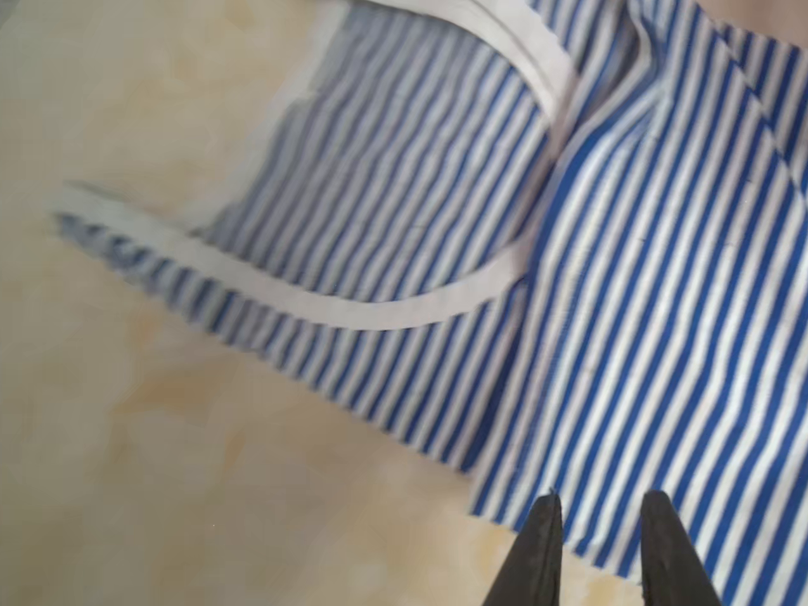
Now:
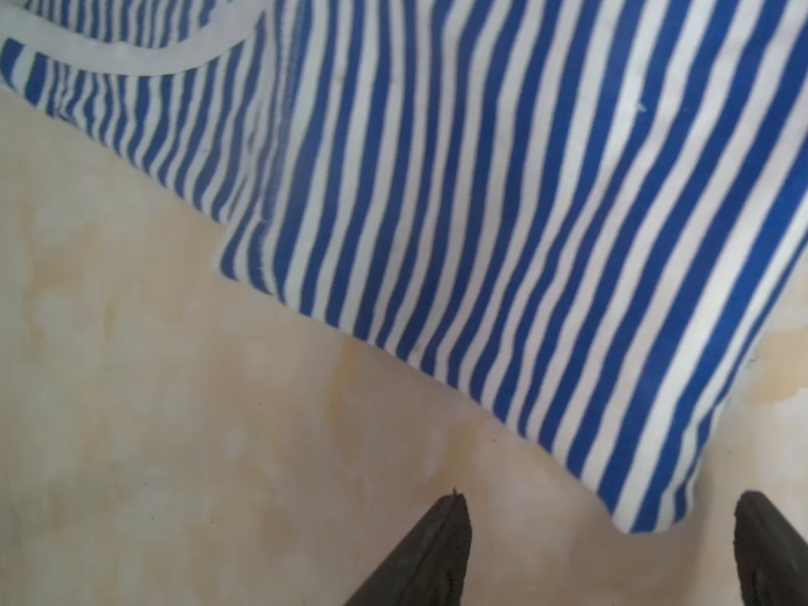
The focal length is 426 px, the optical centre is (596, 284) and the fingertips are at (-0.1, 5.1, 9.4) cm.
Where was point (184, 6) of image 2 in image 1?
[401, 273]
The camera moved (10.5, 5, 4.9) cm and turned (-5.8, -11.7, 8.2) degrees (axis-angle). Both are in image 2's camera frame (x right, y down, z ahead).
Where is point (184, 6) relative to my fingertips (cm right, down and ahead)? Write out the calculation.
Same point in image 1: (401, 273)
Lens distortion: small
With the camera's turn undone = (401, 273) rotated by (5.8, 11.7, -8.2) degrees = (495, 252)
Parallax in x = 495 − 184 = 311 px
Pixels from centre = 495 − 596 = -101 px
Depth = (focal length × move right − pixels from centre × move ahead) ÷ parallax = (426 × 10.5 − (-101) × 4.9) ÷ 311 = (4473 − (-494.9)) ÷ 311 = 4967.9 ÷ 311 = 16.0 cm
Right of the camera ≈ -15.6 cm
Down from the camera ≈ -9.8 cm
From the fingertips = (right, down, depth) − fingertips = (-15.6, -9.8, 16.0) − (-0.1, 5.1, 9.4) = (-15.5, -14.9, 6.6) cm
Between the fingers? no
